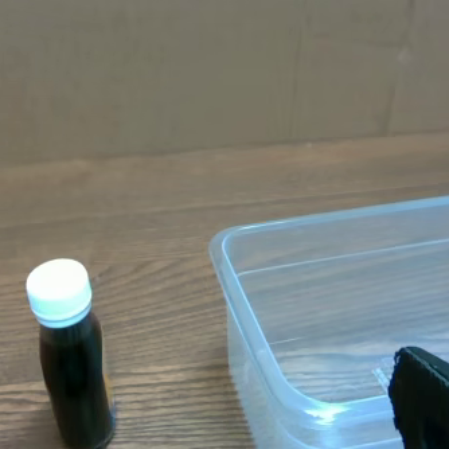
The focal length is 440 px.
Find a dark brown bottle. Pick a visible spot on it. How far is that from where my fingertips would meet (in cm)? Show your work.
Where the fingertips would meet: at (178, 362), depth ~ 9.5 cm
Dark brown bottle: at (59, 285), depth ~ 20.8 cm
Forward = object depth - fingertip depth = 20.8 - 9.5 = 11.3 cm
Right of the fingertips ~ -5.7 cm
Down from the fingertips ~ 0.3 cm
Distance = sqrt(forward**2 + right**2 + down**2) = sqrt(11.3**2 + (-5.7)**2 + 0.3**2) = 12.7 cm
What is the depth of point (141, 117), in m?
0.60
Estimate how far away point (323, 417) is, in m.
0.17
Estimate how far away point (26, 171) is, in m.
0.59
